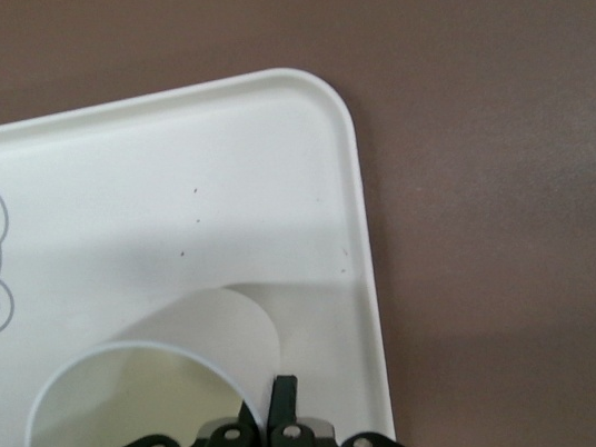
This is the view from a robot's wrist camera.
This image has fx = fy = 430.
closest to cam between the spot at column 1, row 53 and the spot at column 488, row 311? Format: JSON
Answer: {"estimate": "spot at column 488, row 311"}
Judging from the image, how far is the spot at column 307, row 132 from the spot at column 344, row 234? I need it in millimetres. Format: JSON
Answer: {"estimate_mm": 49}
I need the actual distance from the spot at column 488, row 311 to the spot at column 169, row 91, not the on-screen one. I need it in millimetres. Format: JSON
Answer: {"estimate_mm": 178}
